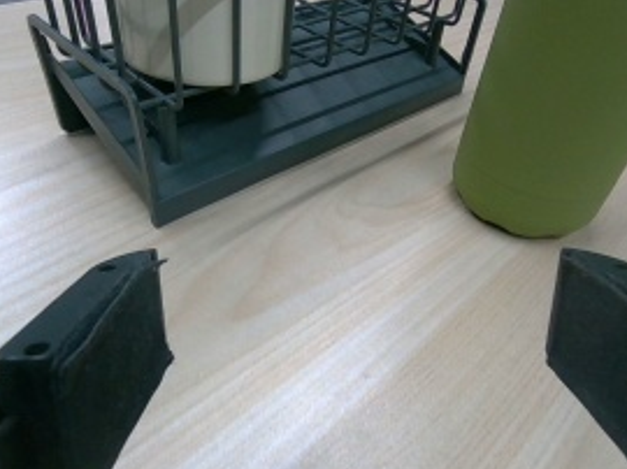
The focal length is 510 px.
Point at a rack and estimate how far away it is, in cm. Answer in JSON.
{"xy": [200, 140], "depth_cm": 23.2}
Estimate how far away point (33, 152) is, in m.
0.244
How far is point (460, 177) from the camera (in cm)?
23.7
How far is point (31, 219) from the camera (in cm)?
20.9
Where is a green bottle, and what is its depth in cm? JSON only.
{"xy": [602, 24], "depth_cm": 16.5}
